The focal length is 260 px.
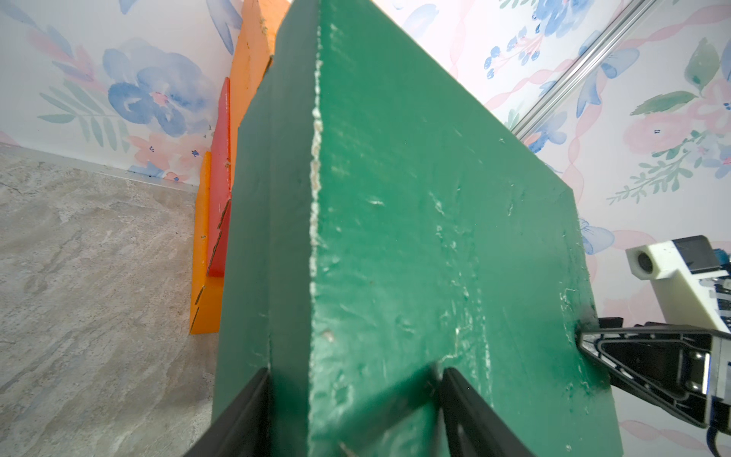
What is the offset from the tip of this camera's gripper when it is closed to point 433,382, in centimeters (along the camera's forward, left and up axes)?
(0.4, -2.8, -0.4)

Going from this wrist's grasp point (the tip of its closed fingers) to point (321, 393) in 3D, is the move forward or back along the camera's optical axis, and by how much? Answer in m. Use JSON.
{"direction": "back", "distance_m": 0.025}

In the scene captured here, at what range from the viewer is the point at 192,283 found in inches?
15.31

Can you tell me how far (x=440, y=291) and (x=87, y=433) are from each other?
0.38 metres

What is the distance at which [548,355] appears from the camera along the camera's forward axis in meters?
0.18

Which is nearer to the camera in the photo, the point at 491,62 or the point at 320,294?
the point at 320,294

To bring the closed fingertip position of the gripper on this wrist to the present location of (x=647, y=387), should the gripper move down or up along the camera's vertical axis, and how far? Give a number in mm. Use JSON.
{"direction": "down", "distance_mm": 66}

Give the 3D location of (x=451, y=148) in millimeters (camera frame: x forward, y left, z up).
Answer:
(137, -48, 42)

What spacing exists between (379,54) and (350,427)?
128 millimetres

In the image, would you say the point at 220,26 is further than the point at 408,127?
Yes

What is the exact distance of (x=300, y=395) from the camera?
0.07m

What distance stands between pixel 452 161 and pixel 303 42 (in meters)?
0.09

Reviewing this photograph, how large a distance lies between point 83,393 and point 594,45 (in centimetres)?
104.9

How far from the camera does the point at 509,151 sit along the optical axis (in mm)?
196

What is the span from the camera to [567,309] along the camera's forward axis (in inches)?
8.73

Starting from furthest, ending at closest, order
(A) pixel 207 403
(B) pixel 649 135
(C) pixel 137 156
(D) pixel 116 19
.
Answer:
1. (B) pixel 649 135
2. (C) pixel 137 156
3. (D) pixel 116 19
4. (A) pixel 207 403

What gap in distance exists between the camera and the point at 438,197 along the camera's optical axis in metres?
0.12

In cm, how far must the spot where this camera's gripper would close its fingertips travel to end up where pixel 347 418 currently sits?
2.1

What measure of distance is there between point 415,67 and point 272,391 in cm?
14.2

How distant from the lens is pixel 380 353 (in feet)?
0.28

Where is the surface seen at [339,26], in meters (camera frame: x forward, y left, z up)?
(0.094, 0.008, 0.071)

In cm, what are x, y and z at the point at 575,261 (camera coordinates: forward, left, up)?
(26.6, -22.3, -2.7)

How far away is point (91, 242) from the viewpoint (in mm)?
358

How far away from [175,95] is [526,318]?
1.820 ft

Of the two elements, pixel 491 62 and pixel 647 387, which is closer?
pixel 647 387

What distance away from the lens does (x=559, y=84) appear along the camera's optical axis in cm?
64.4

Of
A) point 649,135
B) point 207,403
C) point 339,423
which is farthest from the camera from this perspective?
point 649,135
